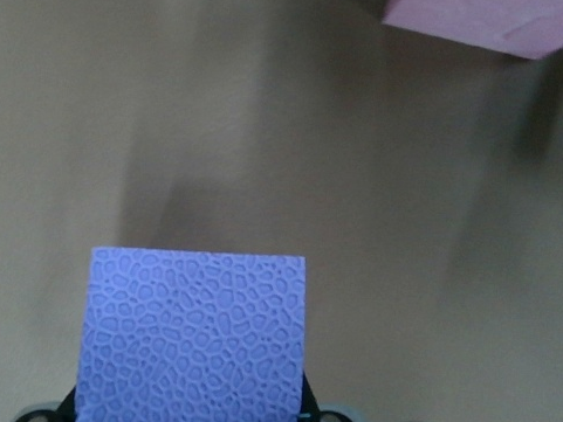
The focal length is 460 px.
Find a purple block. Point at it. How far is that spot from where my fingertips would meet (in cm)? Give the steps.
Where the fingertips would meet: at (196, 394), depth ≈ 16.4 cm
Purple block: at (189, 388), depth ≈ 11.7 cm
Forward = object depth - fingertip depth = 11.7 - 16.4 = -4.7 cm
Right of the fingertips ≈ 0.1 cm
Down from the fingertips ≈ -1.9 cm
Distance = √(forward² + right² + down²) = √((-4.7)² + 0.1² + (-1.9)²) = 5.1 cm
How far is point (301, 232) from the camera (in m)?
0.188
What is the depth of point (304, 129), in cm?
18.6
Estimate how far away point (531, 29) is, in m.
0.156
